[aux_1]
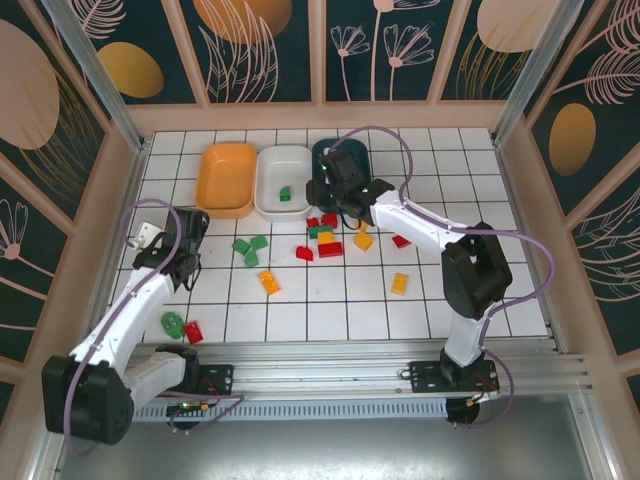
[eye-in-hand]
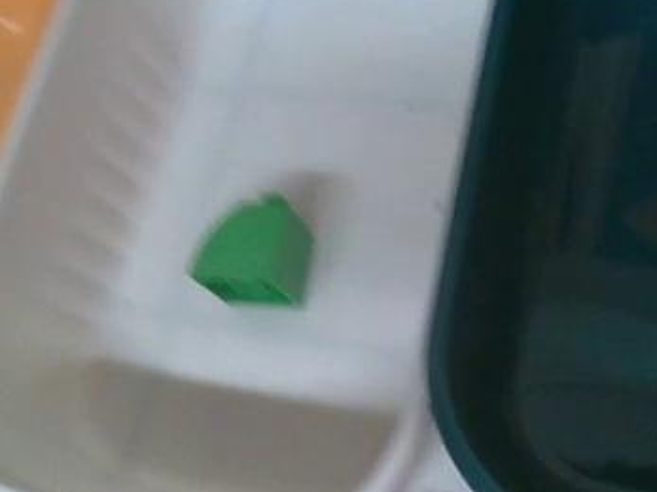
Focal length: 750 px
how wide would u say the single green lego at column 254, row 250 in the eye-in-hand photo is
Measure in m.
0.041
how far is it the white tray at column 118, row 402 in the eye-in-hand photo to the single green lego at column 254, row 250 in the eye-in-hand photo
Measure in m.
0.086
